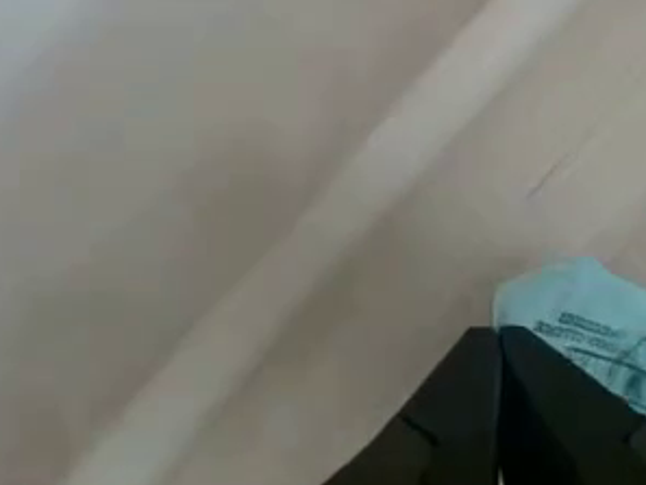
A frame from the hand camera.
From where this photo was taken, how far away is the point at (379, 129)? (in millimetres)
119
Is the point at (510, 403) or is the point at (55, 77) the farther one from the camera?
point at (55, 77)
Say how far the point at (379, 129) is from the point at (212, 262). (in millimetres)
35
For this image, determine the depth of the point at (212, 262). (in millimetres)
117
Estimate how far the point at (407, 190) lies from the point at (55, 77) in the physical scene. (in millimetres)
59
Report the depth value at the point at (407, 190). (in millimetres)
119
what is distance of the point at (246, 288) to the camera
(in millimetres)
118
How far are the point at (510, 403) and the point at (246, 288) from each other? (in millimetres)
50
